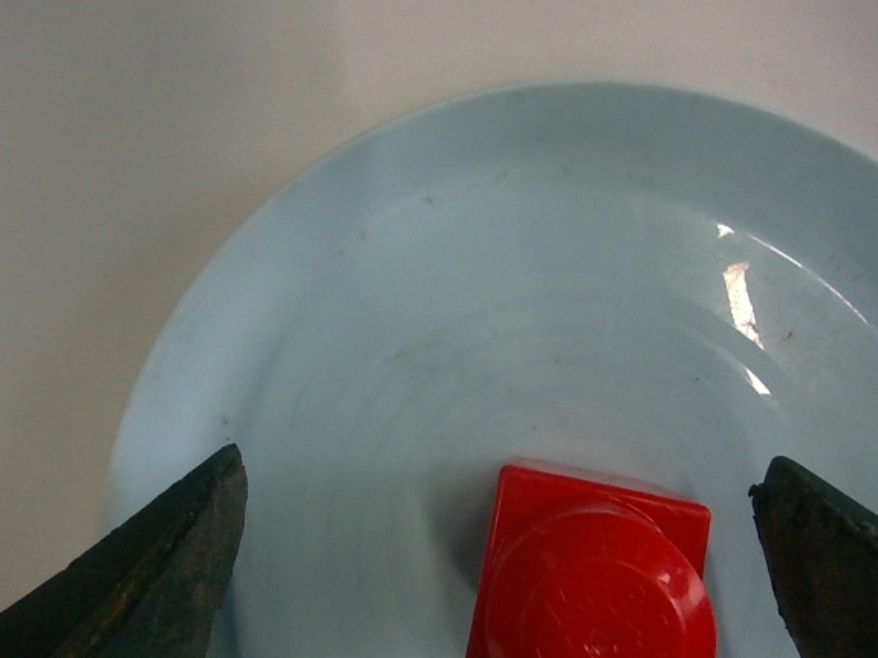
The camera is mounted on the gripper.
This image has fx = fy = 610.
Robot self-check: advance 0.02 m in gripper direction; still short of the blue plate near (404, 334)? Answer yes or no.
yes
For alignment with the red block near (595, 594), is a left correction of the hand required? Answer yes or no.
no
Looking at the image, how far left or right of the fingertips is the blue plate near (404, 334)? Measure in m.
left: 0.018
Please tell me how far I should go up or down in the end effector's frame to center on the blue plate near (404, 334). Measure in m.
up: 0.005
